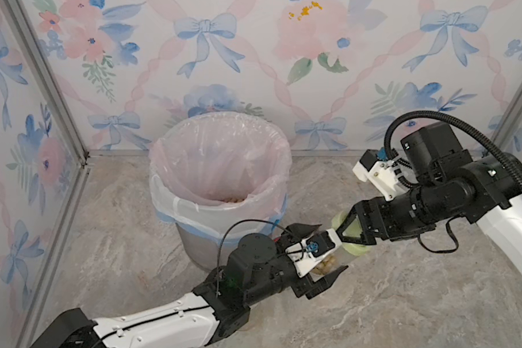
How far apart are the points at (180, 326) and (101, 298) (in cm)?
48.2
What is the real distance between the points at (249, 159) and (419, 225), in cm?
43.5
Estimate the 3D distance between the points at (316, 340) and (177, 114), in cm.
68.1
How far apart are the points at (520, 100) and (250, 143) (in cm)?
72.1
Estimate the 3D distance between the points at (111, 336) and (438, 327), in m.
0.707
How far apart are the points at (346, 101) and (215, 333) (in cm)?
74.9
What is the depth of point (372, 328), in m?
0.913
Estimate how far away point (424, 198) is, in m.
0.596
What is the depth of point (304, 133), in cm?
122.3
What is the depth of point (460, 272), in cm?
99.7
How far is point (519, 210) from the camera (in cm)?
48.0
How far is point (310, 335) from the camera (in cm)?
90.3
